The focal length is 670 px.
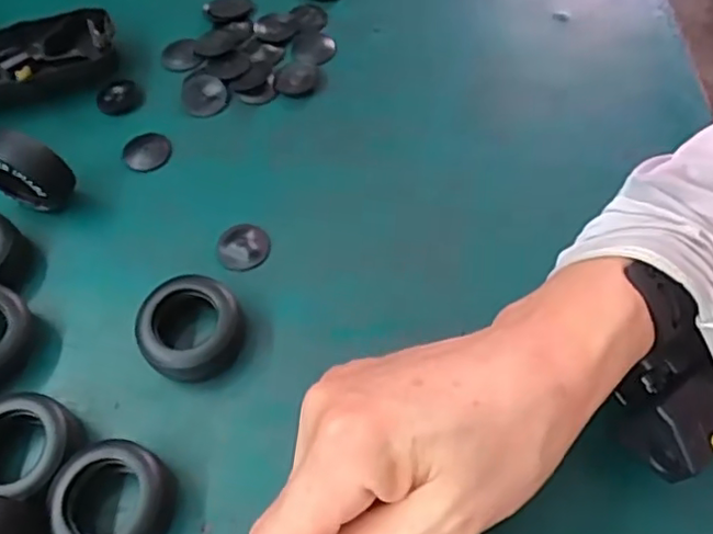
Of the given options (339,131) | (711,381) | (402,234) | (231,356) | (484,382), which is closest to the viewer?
(484,382)

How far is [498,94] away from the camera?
40.6cm

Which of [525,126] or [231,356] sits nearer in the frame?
[231,356]

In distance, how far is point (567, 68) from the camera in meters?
0.41

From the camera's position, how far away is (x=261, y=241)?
358 mm

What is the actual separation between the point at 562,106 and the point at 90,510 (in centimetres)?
32.9

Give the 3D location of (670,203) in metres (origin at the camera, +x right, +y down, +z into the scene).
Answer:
(0.122, -0.025, 0.262)

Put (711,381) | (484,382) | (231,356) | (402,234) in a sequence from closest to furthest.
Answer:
(484,382), (711,381), (231,356), (402,234)

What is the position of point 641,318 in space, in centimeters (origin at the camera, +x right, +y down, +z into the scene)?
(10.2, 1.8, 24.3)

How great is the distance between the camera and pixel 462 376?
0.724 feet

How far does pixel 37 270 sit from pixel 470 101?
26.6cm

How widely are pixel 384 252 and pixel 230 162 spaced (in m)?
0.11

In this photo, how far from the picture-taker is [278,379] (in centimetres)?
31.9

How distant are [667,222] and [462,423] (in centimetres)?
12.0

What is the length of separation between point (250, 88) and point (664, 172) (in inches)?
9.56

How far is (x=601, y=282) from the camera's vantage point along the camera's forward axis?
9.92 inches

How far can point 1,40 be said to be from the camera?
405mm

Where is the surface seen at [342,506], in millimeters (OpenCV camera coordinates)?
(-4, 74, 209)

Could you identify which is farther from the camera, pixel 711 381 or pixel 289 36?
pixel 289 36

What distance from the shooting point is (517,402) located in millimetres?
213

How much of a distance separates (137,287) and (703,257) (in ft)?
0.87

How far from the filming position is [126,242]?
364mm

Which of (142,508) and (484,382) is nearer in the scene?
(484,382)
